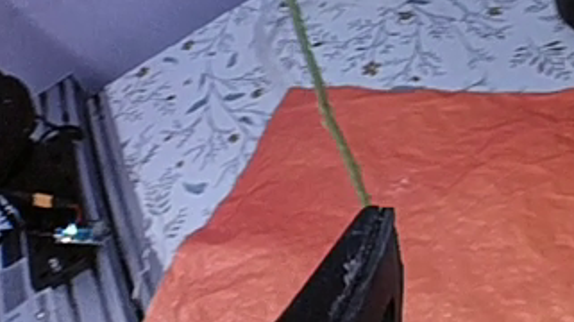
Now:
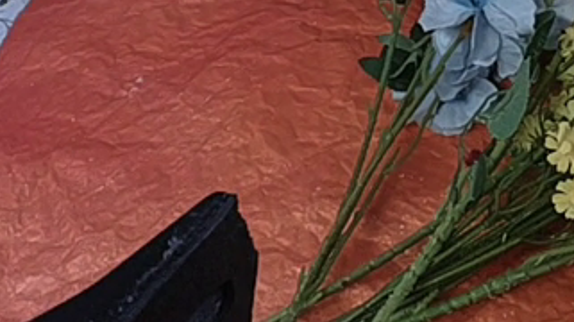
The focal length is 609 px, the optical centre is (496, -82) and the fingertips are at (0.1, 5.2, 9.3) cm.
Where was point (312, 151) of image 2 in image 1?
[568, 252]
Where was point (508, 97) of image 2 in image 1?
out of view
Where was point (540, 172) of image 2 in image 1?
out of view
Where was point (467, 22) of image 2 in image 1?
out of view
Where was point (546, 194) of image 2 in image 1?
out of view
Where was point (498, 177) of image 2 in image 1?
out of view
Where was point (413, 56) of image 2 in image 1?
out of view
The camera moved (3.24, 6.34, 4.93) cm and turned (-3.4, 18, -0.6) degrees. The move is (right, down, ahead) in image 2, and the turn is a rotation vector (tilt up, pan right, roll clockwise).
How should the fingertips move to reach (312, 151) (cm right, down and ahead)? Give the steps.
Same point in image 1: (568, 252)
Lens distortion: too large to triangulate
Depth by eye ~ 29.6 cm
Right of the camera ~ -9.7 cm
Down from the camera ~ 12.3 cm
Offset = (right, down, depth) - fingertips = (-9.7, 12.3, 29.6) - (0.1, 5.2, 9.3) = (-9.8, 7.1, 20.3) cm
Between the fingers? no
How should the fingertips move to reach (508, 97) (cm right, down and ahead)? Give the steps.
Same point in image 1: out of view, so can't triangulate
Depth by eye ~ 25.5 cm
Right of the camera ~ 0.5 cm
Down from the camera ~ 7.7 cm
Offset = (right, down, depth) - fingertips = (0.5, 7.7, 25.5) - (0.1, 5.2, 9.3) = (0.4, 2.5, 16.2) cm
Between the fingers? no
